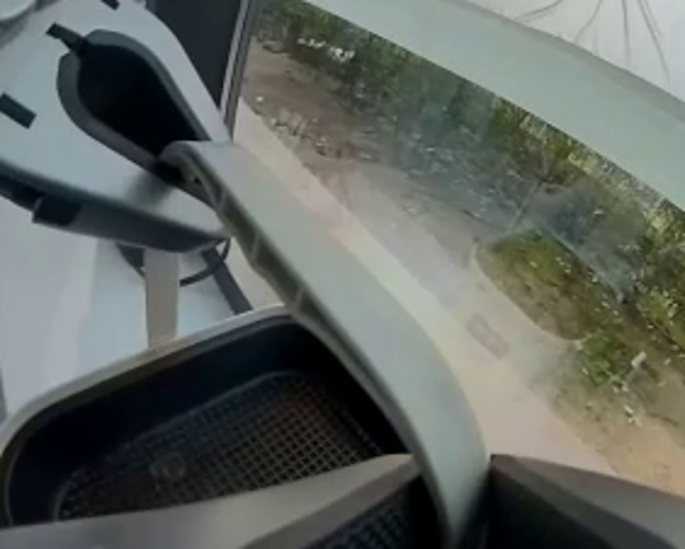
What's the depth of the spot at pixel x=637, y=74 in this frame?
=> 13.7 cm.
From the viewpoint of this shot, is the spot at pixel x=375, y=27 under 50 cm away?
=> Yes
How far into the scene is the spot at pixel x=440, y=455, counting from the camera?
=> The spot at pixel x=440, y=455 sits about 8.6 cm away.
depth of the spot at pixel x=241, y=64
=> Maybe 54.5 cm.
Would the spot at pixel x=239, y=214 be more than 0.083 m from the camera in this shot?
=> Yes
